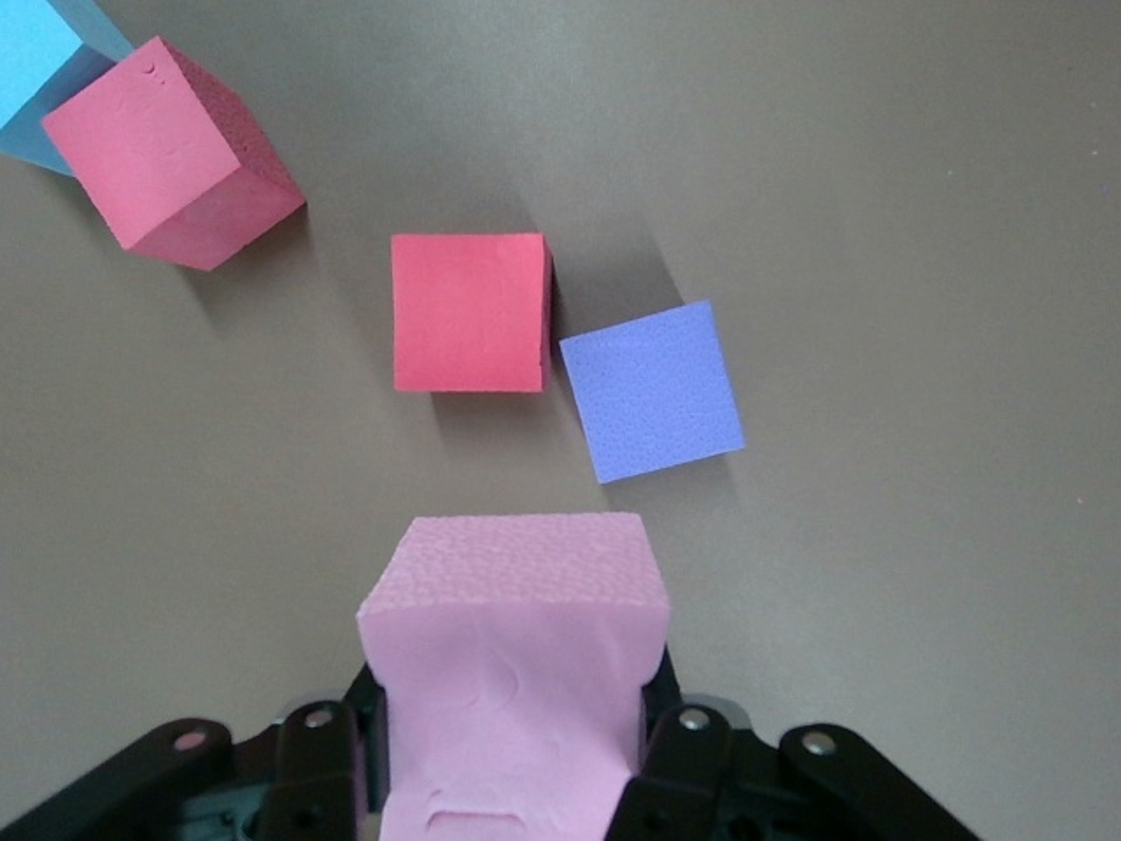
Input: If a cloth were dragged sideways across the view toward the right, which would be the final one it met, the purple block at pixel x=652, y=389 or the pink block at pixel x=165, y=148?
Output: the purple block
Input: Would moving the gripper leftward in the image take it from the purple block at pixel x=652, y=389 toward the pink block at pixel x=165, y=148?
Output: yes
